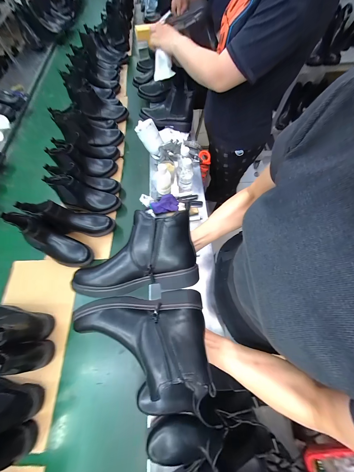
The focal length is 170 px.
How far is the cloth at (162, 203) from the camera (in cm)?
68.6
